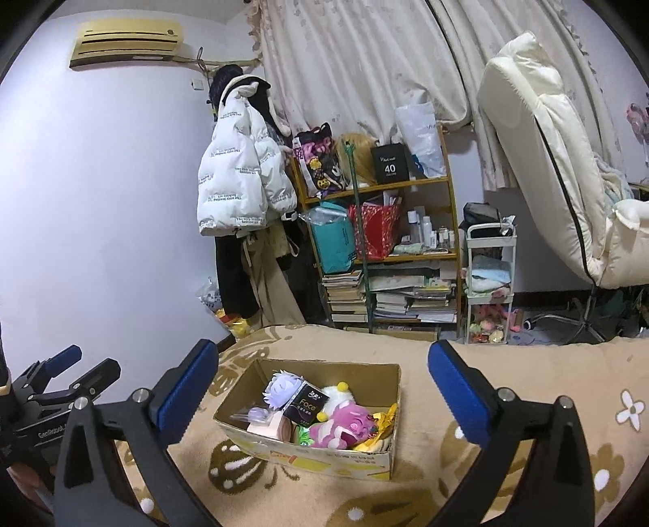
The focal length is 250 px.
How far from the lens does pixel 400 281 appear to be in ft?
3.76

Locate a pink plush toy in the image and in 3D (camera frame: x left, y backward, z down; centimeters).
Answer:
[345, 428], at (-2.5, -24.4, 18.2)

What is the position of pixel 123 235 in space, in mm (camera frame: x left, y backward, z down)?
(1005, -951, -170)

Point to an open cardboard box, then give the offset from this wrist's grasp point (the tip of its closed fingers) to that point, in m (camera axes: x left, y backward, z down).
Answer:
(381, 456), offset (-0.061, -0.078, 0.164)

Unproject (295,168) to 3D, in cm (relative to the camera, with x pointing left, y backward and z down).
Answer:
(13.4, -111.1, -47.3)

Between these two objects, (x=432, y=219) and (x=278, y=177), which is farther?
(x=432, y=219)

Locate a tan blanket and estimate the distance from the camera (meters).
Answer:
(507,365), 0.367 meters

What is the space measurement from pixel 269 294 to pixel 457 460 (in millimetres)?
1184

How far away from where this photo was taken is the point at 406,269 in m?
1.16

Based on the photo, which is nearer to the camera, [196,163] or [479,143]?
[479,143]

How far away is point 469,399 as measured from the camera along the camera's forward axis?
0.07m

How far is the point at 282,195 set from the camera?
1076 mm

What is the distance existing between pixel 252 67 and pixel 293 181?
3.605 ft

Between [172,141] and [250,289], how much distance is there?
1.00 m

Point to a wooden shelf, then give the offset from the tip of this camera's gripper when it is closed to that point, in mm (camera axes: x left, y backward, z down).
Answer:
[406,183], offset (-339, -820, -387)

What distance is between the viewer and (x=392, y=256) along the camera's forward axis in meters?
1.10

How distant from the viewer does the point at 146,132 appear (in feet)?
3.22

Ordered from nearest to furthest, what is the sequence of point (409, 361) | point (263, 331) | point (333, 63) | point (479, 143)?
point (409, 361)
point (263, 331)
point (479, 143)
point (333, 63)

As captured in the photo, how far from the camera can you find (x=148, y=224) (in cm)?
106.4

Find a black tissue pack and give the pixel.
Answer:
[304, 403]

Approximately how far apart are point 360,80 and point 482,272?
3.495 ft

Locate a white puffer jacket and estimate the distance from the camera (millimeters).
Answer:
[235, 178], 912 millimeters

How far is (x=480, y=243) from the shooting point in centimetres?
75.8
